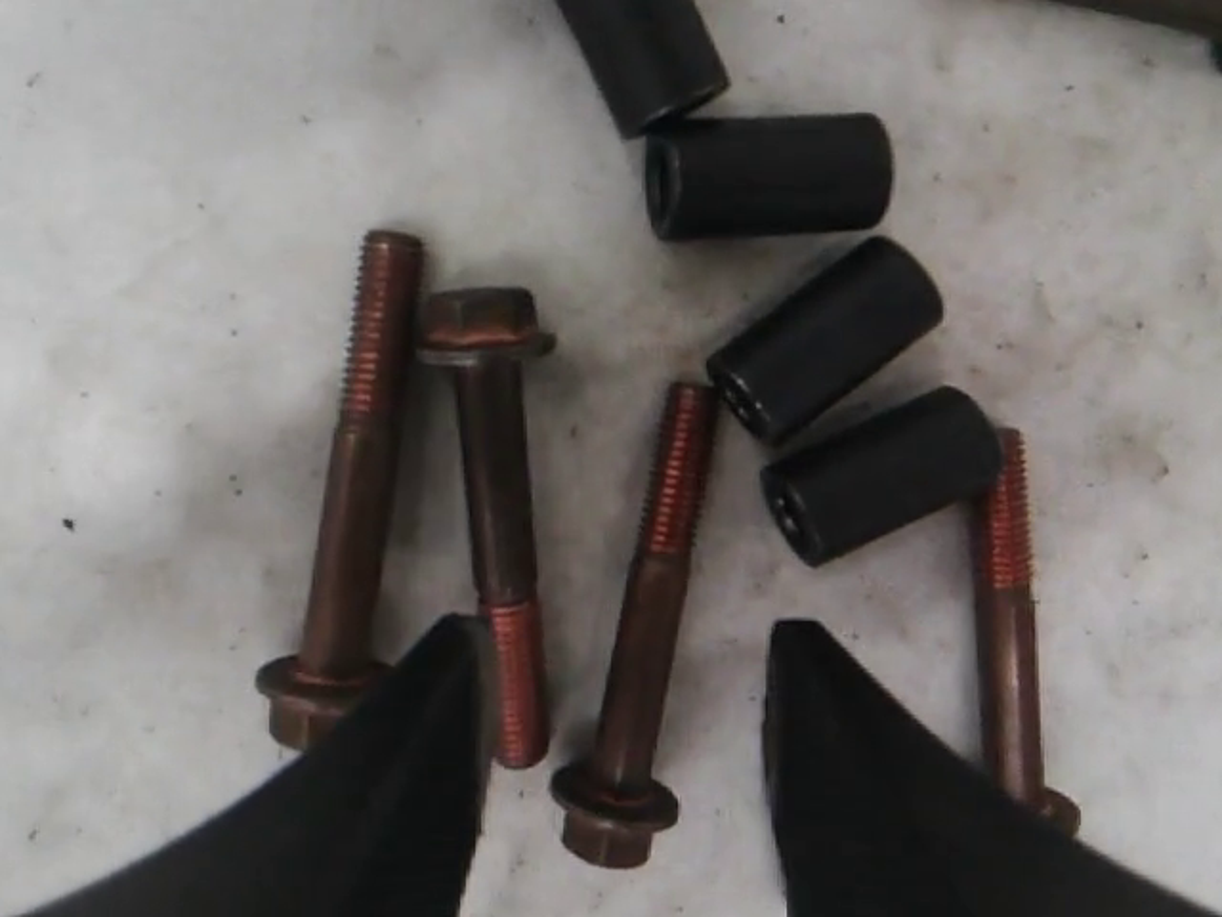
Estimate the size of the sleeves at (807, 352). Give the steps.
True size ≈ 3.3 cm
Endpoints: (734, 410), (919, 266)
Size in pixels = sqrt((919 - 734)^2 + (410 - 266)^2) = 234 px
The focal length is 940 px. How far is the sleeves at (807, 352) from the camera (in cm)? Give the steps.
Depth = focal length * true size / size in pixels = 940 * 3.3 / 234 = 13.3 cm
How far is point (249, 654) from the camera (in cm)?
13.7
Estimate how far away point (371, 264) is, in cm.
12.6
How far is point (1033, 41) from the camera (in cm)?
15.1
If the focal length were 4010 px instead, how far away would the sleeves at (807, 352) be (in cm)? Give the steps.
Depth = focal length * true size / size in pixels = 4010 * 3.3 / 234 = 56.6 cm
